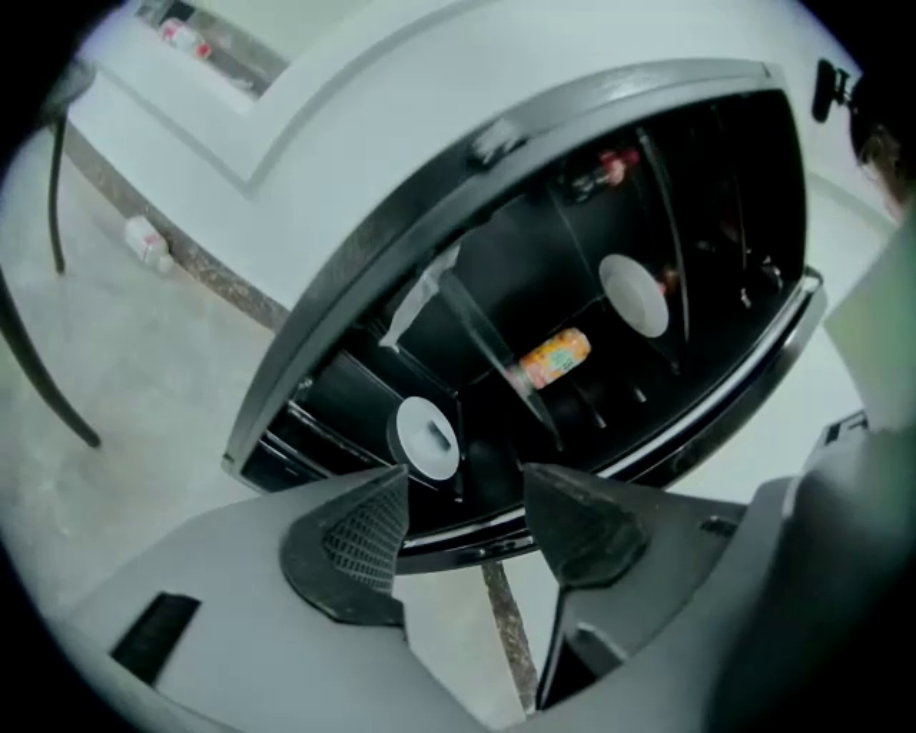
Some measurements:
Prompt: How long is the orange can located at x=567, y=350 in actual size in m? Round it. Tell me briefly.
Response: Roughly 0.11 metres.

